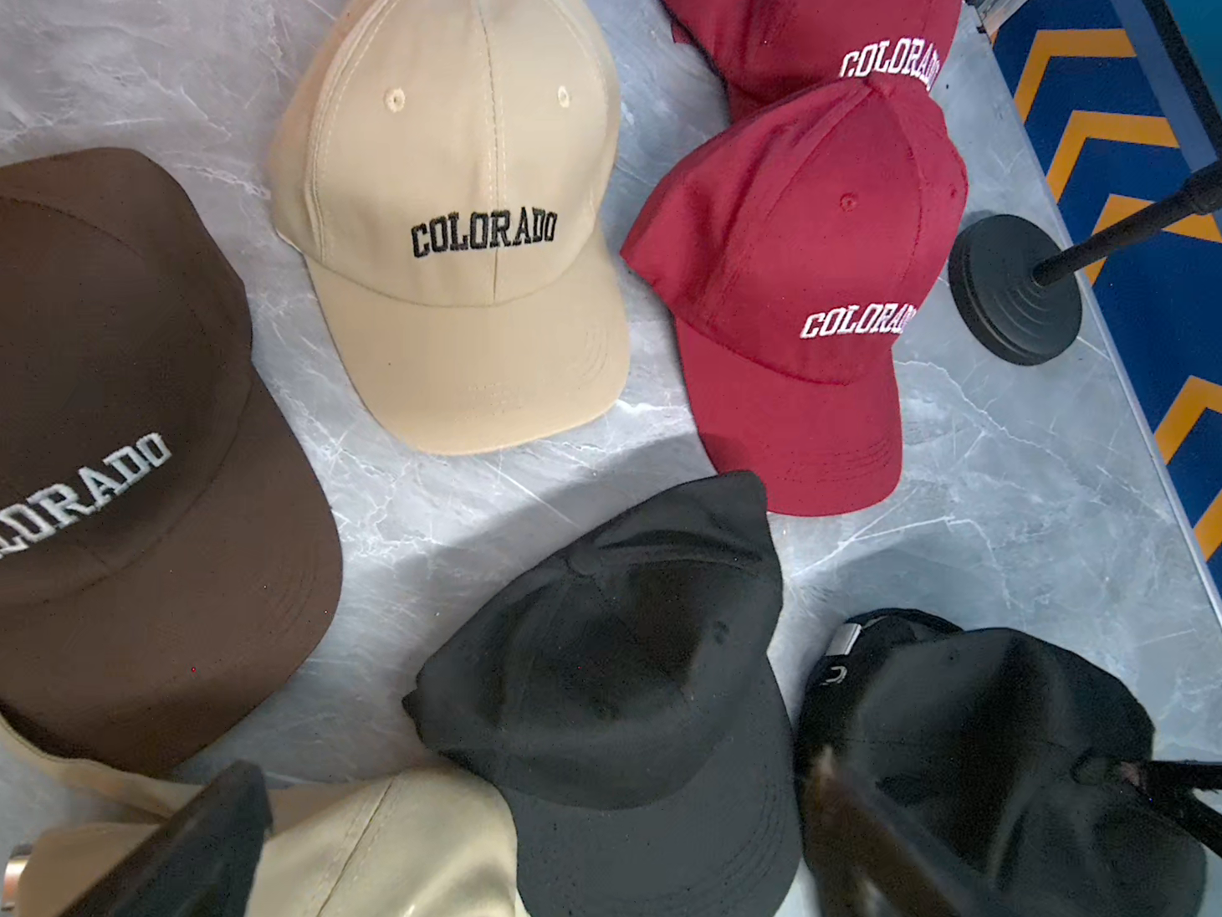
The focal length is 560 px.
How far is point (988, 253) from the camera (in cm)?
43.1
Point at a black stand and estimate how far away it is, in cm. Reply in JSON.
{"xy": [1013, 282], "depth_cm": 42.5}
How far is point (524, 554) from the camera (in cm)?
31.3
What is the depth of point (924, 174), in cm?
28.7
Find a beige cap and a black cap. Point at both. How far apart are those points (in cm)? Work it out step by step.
Beige cap: pixel (450, 129), depth ≈ 24.9 cm
Black cap: pixel (600, 694), depth ≈ 23.0 cm
Gap across the image ≈ 23.6 cm
Depth gap = 24.9 - 23.0 = 1.9 cm
Distance = √(gap across the image² + depth gap²) = √(23.6² + 1.9²) = 23.7 cm
